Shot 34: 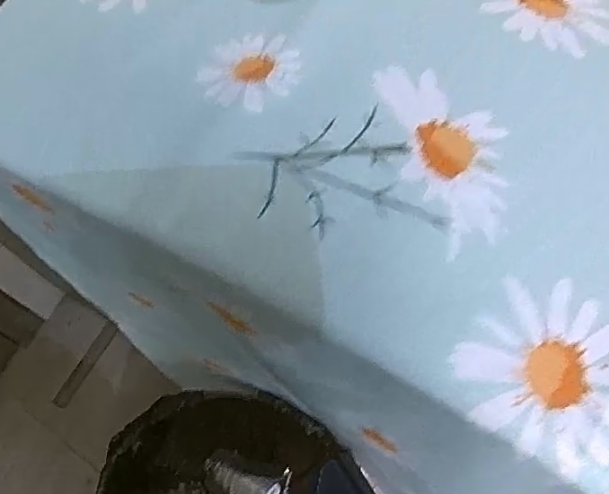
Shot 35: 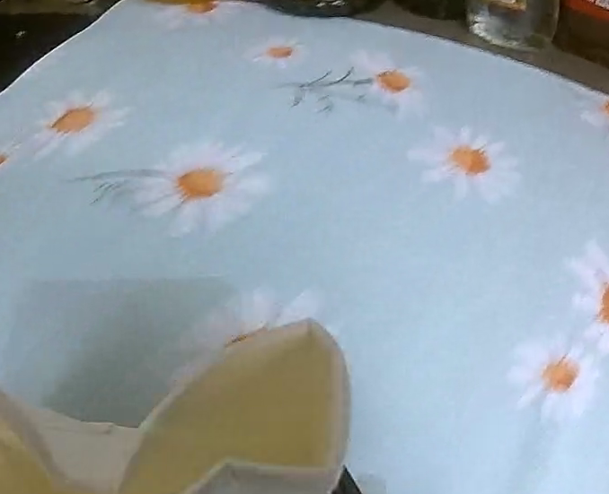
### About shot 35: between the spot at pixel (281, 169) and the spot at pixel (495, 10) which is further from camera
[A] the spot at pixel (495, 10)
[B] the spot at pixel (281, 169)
A

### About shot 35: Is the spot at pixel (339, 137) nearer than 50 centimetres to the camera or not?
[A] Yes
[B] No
A

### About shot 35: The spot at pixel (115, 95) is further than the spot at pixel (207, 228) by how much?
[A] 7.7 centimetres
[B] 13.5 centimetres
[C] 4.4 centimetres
A

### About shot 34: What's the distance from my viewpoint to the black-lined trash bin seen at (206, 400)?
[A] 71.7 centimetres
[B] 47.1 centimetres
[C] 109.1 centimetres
B

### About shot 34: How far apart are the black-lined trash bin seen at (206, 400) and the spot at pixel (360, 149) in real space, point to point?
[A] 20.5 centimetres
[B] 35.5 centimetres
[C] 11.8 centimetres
B

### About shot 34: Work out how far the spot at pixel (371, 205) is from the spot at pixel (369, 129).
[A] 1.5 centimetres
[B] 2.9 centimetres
B

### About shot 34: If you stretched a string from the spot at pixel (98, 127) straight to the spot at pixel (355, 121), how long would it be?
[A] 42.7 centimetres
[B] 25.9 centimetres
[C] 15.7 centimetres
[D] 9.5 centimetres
D

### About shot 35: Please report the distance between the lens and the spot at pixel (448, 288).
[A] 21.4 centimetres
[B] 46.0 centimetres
A

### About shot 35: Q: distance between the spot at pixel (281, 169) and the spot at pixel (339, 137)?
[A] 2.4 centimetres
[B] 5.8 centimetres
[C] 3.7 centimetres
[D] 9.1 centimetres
C

